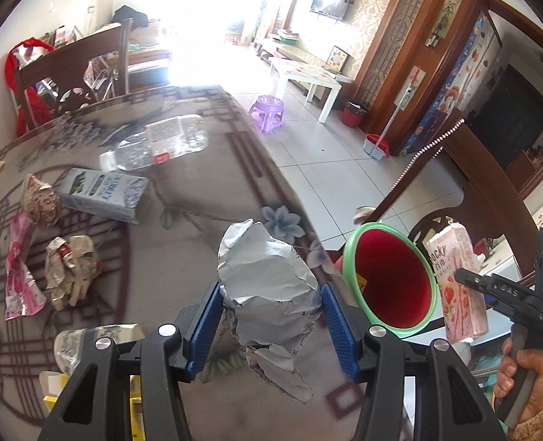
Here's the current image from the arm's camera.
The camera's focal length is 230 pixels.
Depth of the purple stool at pixel (267, 111) from the viewer? A rough figure will do. Say it as you would aloud.
One hundred sixty-four centimetres.
Which one is farther, camera-wise: pixel (178, 197) or pixel (117, 236)?
Pixel (178, 197).
The blue-white carton at pixel (102, 193) and pixel (332, 156): which one is nearer to the camera?
The blue-white carton at pixel (102, 193).
Is the Pocky box at pixel (455, 304) or is the crumpled silver wrapper at pixel (269, 278) the farther one from the camera?
The Pocky box.
If I'm looking through this camera, how far away is the patterned tablecloth at pixel (198, 203)? A rough figure will do. Say it as you would aloud.
Twenty-nine centimetres.
Say which is more distant from the camera: pixel (207, 326) or pixel (80, 198).
Pixel (80, 198).
From this vantage point, how far off is pixel (441, 97)? A rough figure will do. Say it as you would aloud.
One hundred forty-five centimetres.
Report the point-to-point distance between the Pocky box at pixel (455, 304) and pixel (207, 326). A rough figure will do. Say it as you would aloud.
Thirty-two centimetres.
